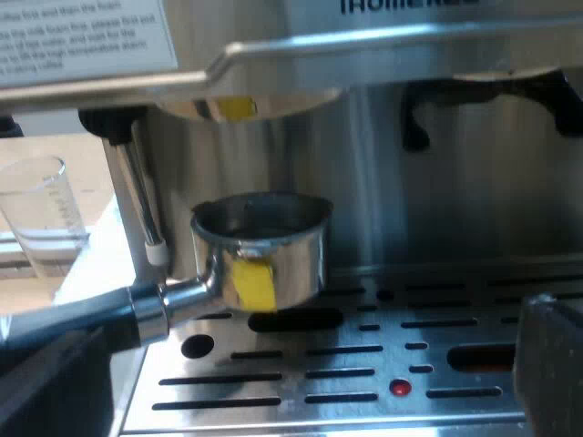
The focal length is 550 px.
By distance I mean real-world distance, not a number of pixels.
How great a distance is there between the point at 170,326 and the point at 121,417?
8.5cm

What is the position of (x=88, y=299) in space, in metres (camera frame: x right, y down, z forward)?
(-0.085, 0.029, 0.225)

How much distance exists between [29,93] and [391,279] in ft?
0.781

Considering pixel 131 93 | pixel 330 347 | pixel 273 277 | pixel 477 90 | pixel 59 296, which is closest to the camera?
pixel 131 93

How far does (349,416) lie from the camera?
273 millimetres

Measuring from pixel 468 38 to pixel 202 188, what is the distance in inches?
7.73

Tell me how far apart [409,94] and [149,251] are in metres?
0.184

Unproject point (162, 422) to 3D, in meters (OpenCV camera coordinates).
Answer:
(-0.069, 0.097, 0.280)

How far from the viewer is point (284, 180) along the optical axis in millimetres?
322

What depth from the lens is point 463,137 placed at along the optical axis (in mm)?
306

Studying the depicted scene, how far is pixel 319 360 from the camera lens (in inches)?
11.95

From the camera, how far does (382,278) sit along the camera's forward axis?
352 mm

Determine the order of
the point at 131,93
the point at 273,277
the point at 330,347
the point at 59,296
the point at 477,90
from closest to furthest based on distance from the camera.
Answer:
the point at 131,93
the point at 273,277
the point at 477,90
the point at 330,347
the point at 59,296

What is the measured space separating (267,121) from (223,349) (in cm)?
13.0

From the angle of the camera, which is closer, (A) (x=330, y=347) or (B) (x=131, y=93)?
(B) (x=131, y=93)

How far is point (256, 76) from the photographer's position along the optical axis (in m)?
0.172

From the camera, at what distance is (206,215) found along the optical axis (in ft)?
0.878

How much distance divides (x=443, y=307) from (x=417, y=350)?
1.47 inches

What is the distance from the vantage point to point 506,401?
0.892ft

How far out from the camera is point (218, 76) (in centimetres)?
17.2

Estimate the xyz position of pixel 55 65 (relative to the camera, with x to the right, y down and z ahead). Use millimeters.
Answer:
(-75, -50, 171)

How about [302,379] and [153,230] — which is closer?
[302,379]

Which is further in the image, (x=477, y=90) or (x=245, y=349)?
(x=245, y=349)
